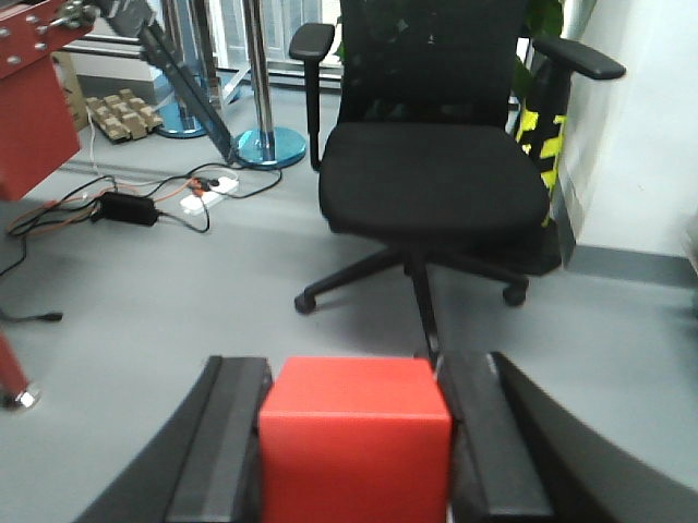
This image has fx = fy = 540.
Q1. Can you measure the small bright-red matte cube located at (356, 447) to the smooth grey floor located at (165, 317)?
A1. approximately 56.4 in

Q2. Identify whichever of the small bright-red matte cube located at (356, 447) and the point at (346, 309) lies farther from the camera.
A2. the point at (346, 309)

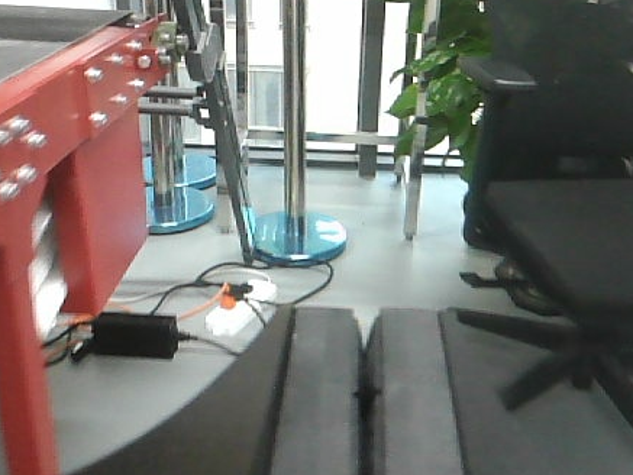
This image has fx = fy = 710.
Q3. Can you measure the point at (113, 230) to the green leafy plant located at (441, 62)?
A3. approximately 40.8 in

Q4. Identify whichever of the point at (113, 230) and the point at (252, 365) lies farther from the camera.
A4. the point at (113, 230)

